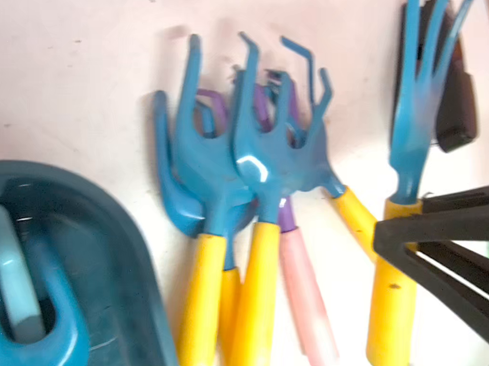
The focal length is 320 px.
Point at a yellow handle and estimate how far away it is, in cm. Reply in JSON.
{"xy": [251, 348], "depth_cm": 18.7}
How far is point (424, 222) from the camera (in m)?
0.16
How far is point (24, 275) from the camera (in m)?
0.16
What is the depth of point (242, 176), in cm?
19.8
